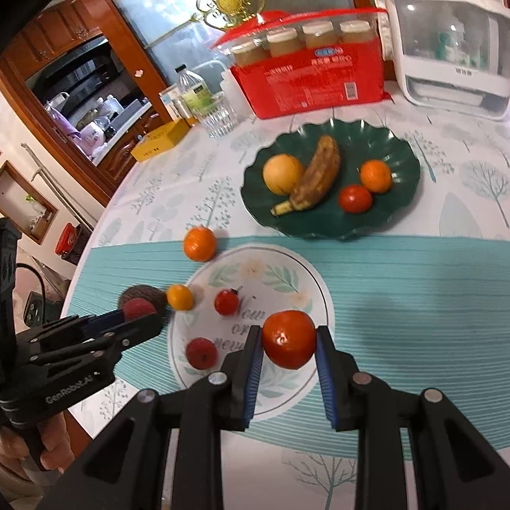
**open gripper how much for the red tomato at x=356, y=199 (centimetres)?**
3.8 cm

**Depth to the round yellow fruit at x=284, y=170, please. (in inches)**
10.9 in

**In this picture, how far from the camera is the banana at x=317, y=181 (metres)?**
0.264 m

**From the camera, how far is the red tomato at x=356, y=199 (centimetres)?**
24.9 cm

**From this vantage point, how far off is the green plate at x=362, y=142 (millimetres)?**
315 mm

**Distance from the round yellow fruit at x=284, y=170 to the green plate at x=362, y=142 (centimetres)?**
14.3 cm

